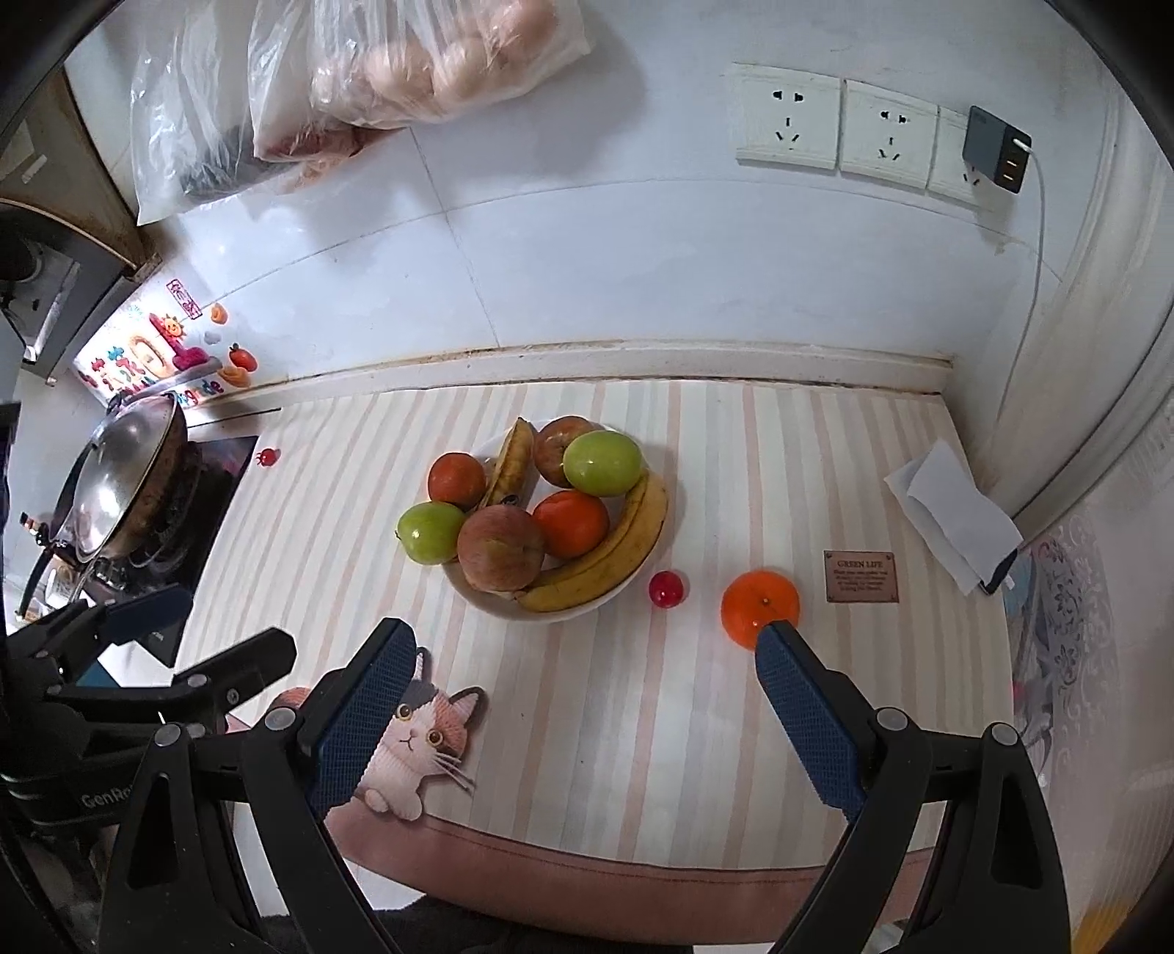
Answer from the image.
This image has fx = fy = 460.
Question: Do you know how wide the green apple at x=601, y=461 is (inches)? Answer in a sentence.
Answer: To grasp the green apple at x=601, y=461, the gripper must open about 2.5 inches.

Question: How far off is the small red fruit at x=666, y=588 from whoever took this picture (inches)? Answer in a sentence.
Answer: Seen from the camera, the small red fruit at x=666, y=588 lies at a depth of 14.2 inches.

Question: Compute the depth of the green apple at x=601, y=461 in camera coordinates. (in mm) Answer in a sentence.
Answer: Measured from the camera, the green apple at x=601, y=461 is 354 millimeters away.

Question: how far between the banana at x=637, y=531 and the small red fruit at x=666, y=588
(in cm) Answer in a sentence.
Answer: The 3D distance between the banana at x=637, y=531 and the small red fruit at x=666, y=588 comes to 5.4 centimeters.

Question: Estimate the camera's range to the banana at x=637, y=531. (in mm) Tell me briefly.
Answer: The depth of the banana at x=637, y=531 is 350 millimeters.

